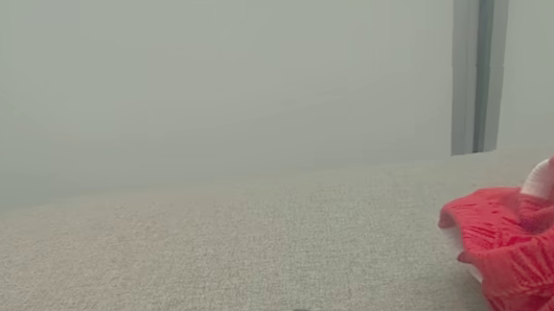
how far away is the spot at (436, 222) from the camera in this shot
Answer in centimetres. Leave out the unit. 31.8
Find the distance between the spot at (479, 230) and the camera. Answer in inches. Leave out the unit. 8.1
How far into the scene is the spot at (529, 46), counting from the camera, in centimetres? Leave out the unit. 67.2
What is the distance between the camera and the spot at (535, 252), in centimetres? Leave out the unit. 16.9
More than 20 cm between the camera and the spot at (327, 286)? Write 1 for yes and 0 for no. 1
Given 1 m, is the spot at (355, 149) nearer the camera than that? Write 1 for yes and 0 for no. 1
